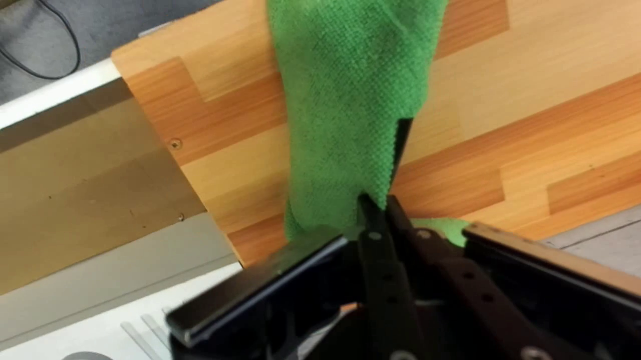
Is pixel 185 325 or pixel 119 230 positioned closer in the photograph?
pixel 185 325

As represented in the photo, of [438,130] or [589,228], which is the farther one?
[589,228]

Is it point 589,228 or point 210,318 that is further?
point 589,228

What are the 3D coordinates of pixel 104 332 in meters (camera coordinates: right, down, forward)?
(-0.173, 0.121, 0.294)

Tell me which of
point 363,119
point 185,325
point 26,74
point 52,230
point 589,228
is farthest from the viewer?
point 26,74

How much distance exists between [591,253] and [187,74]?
0.293 meters

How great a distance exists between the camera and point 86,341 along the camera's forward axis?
0.296 m

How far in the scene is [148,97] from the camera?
0.731 feet

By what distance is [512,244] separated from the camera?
120mm

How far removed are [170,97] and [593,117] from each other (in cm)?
27.6

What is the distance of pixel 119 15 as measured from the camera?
0.717 m

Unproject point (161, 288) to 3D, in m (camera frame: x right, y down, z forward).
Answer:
(-0.123, 0.083, 0.284)

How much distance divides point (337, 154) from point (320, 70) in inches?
1.65

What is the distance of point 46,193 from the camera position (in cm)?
33.7

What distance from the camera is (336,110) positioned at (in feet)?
0.590

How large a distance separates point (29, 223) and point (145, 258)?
0.404 ft

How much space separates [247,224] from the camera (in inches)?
10.38

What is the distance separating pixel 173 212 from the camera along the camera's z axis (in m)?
0.368

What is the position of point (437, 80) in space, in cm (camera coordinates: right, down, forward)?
(7.3, -6.3, 23.1)

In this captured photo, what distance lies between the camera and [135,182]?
0.345 metres

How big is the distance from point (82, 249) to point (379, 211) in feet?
1.150

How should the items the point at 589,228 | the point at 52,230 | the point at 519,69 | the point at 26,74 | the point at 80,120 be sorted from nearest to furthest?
the point at 519,69 < the point at 589,228 < the point at 80,120 < the point at 52,230 < the point at 26,74

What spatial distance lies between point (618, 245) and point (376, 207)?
20.9cm
